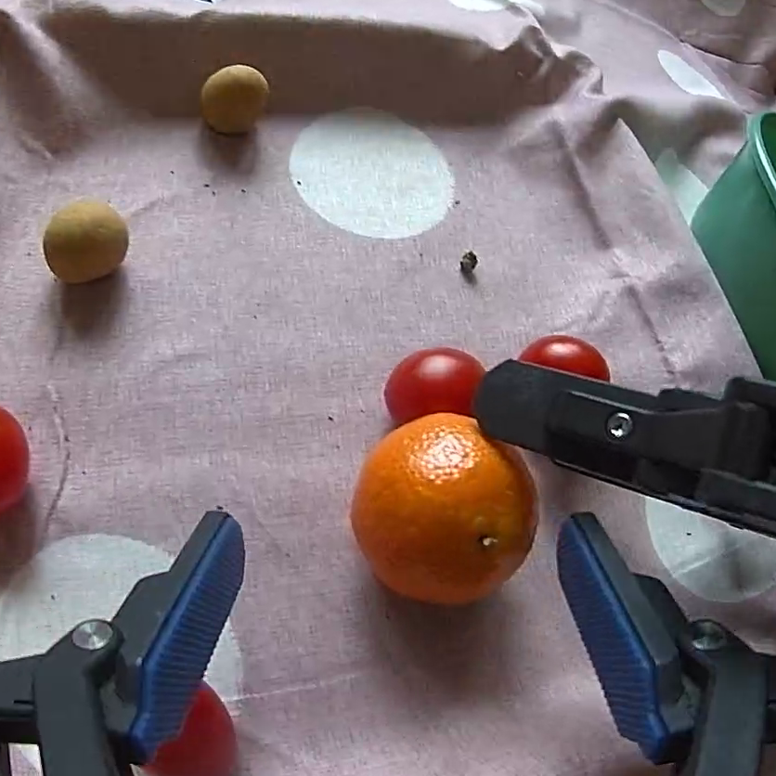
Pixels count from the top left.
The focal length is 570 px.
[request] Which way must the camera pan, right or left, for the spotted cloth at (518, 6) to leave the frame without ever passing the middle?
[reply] Left
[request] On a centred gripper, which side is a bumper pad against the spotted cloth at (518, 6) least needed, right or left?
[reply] Left
